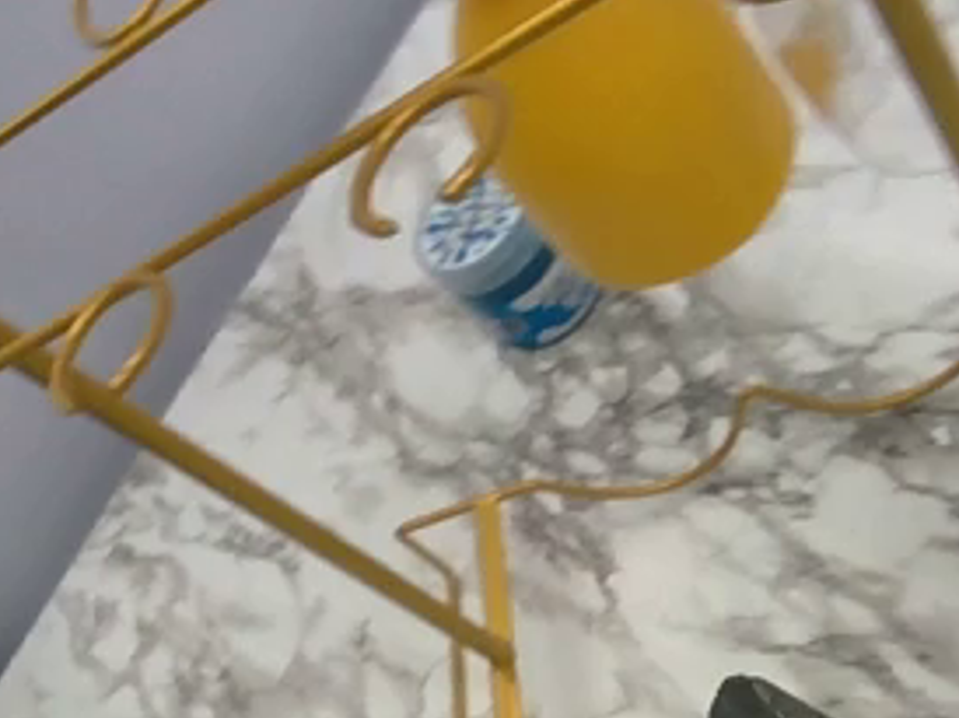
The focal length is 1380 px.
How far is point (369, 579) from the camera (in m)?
0.492
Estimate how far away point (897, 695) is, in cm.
49.5
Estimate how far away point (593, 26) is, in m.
0.342
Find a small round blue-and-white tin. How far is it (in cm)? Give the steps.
Pixel: (481, 250)
Edge pixels: (436, 200), (570, 334)
Span in pixels = sqrt((570 - 436)^2 + (334 - 200)^2) = 190 px
True span: about 9.1 cm
Depth = focal length * true span / span in pixels = 1380 * 9.1 / 190 = 66.1 cm
